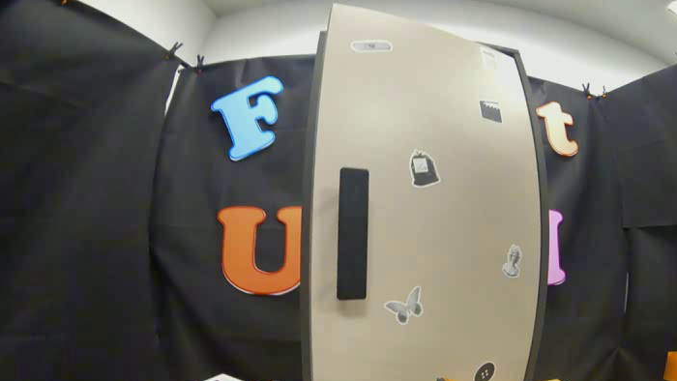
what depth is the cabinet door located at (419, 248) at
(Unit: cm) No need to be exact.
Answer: 32 centimeters
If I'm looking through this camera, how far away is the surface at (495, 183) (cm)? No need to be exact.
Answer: 38 centimeters
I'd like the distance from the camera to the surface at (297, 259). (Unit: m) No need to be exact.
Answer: 0.88 meters
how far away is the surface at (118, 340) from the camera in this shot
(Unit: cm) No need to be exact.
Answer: 67 centimeters
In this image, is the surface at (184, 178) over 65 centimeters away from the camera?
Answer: yes
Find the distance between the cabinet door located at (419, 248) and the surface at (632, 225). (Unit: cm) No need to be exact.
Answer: 108 centimeters
